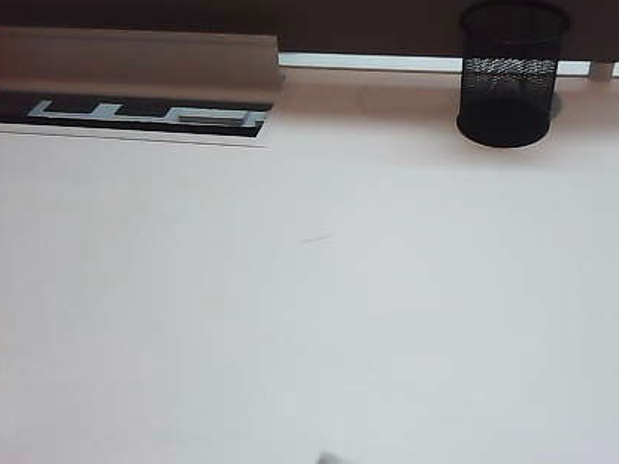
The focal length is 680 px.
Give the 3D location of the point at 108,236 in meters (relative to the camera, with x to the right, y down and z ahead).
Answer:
(-0.154, 0.003, 0.540)

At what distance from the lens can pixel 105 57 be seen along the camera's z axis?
714mm

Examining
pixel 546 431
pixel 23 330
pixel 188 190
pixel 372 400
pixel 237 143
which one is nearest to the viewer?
pixel 546 431

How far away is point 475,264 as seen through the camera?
0.474 metres

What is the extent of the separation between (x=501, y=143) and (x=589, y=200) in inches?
3.94

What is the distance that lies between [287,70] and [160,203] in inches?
9.38

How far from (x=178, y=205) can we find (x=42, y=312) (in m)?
0.134

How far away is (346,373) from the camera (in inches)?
16.28

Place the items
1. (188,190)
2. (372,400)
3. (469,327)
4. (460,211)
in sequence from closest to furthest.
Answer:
(372,400)
(469,327)
(460,211)
(188,190)

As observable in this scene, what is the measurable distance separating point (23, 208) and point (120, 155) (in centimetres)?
9.3

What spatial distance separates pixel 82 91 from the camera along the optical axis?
726mm

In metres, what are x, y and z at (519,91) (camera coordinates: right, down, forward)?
(0.177, -0.119, 0.560)

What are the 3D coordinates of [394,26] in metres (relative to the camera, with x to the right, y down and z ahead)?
(0.083, -0.201, 0.659)

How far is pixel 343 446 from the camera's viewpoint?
37.5 centimetres

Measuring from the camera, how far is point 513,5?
0.575m

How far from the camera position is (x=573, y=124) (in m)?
0.601

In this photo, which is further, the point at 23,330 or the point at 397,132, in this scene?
the point at 397,132

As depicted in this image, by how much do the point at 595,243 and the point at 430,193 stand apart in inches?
5.30

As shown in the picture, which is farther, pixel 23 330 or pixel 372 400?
pixel 23 330

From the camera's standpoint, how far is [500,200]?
0.527 m

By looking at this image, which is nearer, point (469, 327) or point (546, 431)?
point (546, 431)

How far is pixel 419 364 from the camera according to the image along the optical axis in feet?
1.352

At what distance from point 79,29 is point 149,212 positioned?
25.9cm
